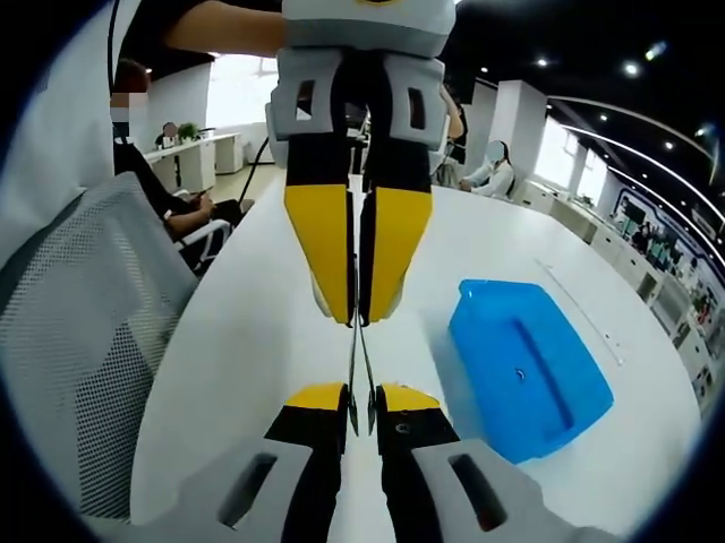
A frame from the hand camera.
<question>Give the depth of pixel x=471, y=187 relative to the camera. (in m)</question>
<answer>2.044</answer>
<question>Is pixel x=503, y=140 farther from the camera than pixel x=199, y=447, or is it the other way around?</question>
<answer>pixel x=503, y=140</answer>
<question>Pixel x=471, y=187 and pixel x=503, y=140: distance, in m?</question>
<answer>2.428</answer>
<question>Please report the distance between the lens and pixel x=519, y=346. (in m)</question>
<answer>0.211</answer>
